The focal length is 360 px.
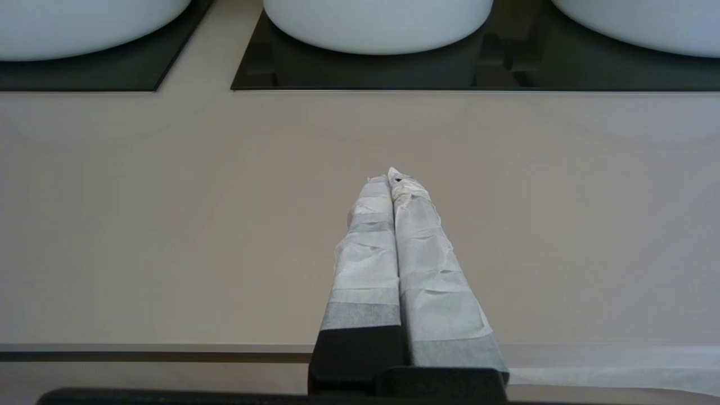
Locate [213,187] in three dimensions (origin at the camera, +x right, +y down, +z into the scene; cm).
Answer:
(-12.5, -1.4, 30.3)

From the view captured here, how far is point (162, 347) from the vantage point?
223mm

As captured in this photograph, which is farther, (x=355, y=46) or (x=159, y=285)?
(x=355, y=46)

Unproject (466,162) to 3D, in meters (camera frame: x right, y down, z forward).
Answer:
(0.091, -0.036, 0.317)

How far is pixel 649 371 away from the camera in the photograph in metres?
0.21

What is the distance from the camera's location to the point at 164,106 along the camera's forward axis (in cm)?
37.3

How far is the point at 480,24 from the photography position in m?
0.44

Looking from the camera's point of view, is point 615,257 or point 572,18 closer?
point 615,257

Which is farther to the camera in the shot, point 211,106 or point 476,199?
point 211,106

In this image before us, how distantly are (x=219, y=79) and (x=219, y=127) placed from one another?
3.25 inches

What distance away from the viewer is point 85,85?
39.5 centimetres

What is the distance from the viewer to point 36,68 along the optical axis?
0.41m

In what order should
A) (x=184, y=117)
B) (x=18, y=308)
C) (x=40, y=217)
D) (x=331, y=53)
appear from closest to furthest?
(x=18, y=308) → (x=40, y=217) → (x=184, y=117) → (x=331, y=53)

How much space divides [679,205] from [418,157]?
20.9 cm

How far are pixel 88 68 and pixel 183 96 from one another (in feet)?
0.45

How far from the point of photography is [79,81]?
398 mm

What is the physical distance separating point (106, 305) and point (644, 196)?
411mm

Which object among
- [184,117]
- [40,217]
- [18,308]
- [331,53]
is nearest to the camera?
[18,308]

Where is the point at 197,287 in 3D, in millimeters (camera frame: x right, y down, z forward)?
(-113, 58, 247)

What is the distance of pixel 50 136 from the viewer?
1.137 ft

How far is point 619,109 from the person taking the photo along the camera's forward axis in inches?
14.05

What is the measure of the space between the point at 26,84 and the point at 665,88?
69.3 cm

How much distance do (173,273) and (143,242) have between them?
0.133ft
